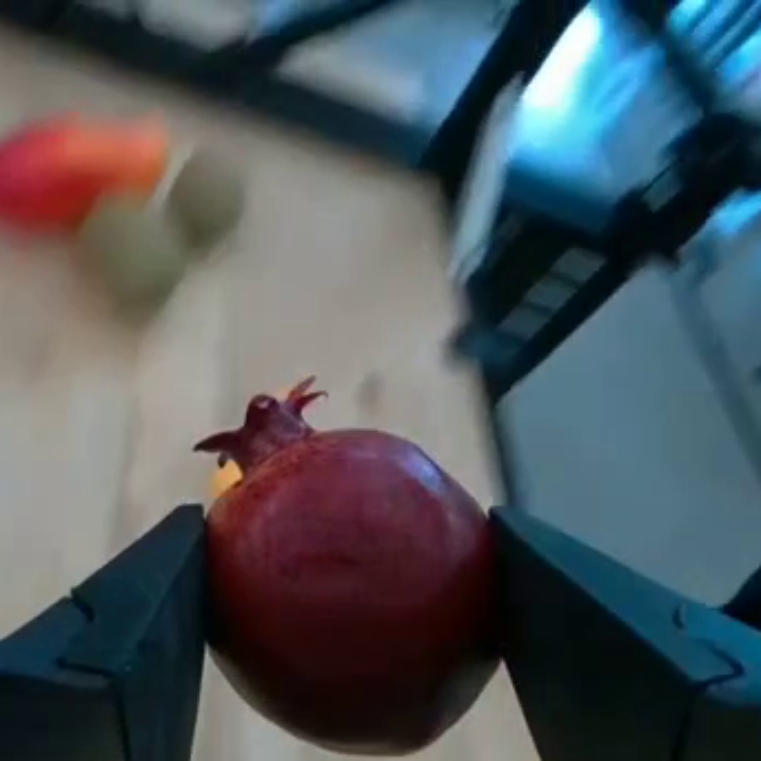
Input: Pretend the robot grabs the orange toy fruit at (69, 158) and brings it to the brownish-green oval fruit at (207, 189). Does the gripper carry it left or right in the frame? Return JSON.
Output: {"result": "right"}
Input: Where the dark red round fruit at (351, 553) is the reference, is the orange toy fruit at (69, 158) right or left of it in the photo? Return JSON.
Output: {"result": "left"}
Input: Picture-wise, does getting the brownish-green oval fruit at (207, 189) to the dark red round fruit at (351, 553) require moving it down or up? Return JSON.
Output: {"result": "down"}
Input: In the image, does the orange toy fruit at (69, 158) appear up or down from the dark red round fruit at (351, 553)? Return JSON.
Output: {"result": "up"}
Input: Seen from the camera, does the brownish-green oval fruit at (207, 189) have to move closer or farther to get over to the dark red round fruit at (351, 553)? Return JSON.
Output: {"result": "closer"}
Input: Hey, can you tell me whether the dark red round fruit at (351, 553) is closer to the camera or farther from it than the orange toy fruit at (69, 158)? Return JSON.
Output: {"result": "closer"}
